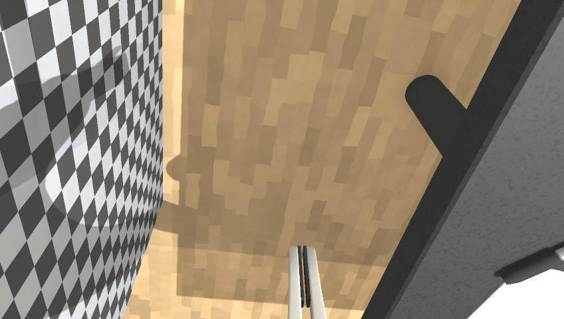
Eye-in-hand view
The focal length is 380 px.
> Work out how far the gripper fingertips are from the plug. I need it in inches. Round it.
Approx. 7 inches
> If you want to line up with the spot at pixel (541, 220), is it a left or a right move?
Right
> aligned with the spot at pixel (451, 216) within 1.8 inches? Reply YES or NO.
NO
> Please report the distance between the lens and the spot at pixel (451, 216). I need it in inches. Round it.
Approx. 8 inches
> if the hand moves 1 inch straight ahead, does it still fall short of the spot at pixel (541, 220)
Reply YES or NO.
YES
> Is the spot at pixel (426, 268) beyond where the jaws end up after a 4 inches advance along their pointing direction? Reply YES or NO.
NO
